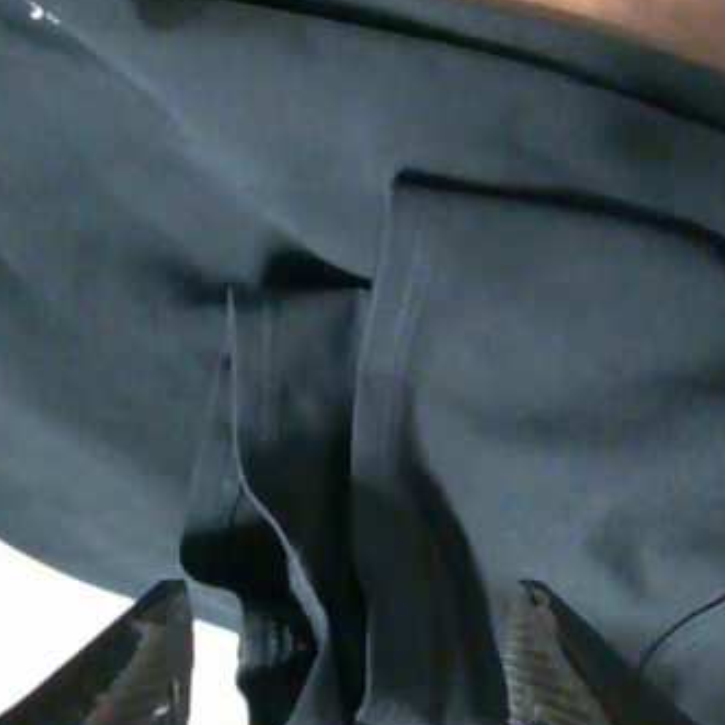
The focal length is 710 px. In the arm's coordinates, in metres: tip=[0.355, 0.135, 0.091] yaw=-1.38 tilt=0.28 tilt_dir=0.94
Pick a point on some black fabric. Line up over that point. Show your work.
Black fabric: at (605, 314)
Going straight down, the gripper lands at: (421, 440)
Gap right in the picture ≈ 0.042 m
Gap up in the picture ≈ 0.033 m
Picture right, in the arm's axes = (cos(yaw), sin(yaw)) = (cos(-1.38), sin(-1.38)) = (0.190, -0.982)
Picture up, in the arm's axes = (-sin(yaw), cos(yaw)) = (0.982, 0.190)
Move = gap right * picture right + gap up * picture up = 0.042 * (0.190, -0.982) + 0.033 * (0.982, 0.190) = (0.040, -0.035) m
Goal = tip + move = (0.355, 0.135) + (0.040, -0.035) = (0.395, 0.100) m
Length of the move = sqrt(0.040^2 + (-0.035)^2) = 0.053 m
Already lined up (within 0.02 m)? 0.053 >= 0.02, so no
